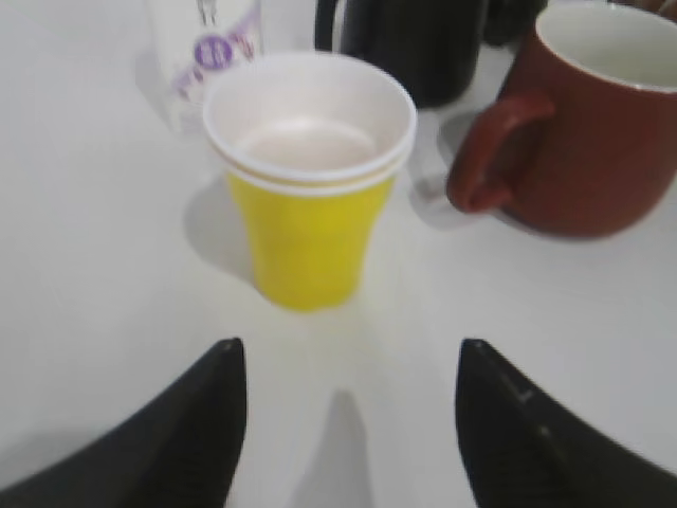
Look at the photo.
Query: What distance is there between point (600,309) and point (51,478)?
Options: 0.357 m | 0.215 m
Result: 0.215 m
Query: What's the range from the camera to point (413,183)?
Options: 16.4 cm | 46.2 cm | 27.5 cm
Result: 27.5 cm
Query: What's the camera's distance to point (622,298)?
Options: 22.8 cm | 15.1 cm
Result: 22.8 cm
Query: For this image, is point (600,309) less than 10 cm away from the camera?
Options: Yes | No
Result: No
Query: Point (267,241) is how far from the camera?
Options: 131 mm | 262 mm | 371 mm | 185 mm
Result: 185 mm
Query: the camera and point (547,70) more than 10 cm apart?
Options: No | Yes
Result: Yes
